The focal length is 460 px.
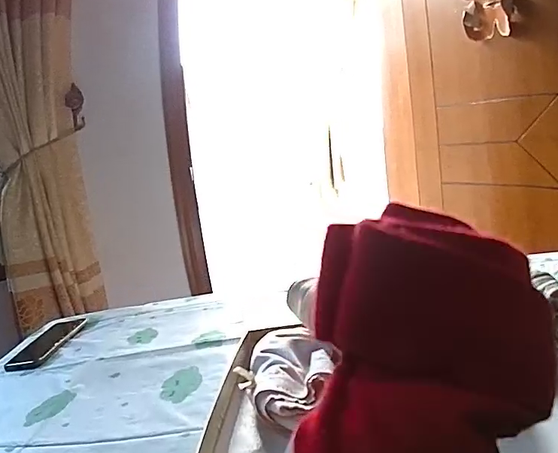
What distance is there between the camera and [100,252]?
1.192 m

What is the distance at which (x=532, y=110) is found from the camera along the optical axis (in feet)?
3.409

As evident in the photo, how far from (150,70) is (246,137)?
5.243 feet

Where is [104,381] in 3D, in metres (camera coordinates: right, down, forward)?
(-0.197, 0.154, 0.458)

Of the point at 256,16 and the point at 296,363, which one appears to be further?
the point at 256,16

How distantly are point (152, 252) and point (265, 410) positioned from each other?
100.2cm

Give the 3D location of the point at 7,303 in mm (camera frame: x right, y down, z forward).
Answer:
(-707, 150, 1026)

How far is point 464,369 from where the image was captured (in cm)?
9.2

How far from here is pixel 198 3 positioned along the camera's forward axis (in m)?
2.537

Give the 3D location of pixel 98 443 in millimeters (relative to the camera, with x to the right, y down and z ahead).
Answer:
(-158, 165, 331)

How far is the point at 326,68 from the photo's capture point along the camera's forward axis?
2.866 m

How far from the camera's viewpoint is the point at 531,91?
40.67 inches

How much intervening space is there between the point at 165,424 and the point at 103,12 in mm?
1168

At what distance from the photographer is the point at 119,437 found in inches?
13.28

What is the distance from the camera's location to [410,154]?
153.0 cm

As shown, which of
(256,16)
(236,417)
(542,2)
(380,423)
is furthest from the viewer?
(256,16)

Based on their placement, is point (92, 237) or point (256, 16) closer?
point (92, 237)

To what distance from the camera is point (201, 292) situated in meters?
1.304

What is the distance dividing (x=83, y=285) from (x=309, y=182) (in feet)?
6.509

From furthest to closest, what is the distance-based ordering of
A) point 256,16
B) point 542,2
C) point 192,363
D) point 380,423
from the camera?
point 256,16 > point 542,2 > point 192,363 > point 380,423

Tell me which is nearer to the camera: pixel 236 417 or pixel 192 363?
pixel 236 417

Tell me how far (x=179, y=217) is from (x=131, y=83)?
0.401 meters

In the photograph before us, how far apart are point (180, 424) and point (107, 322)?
0.391 meters
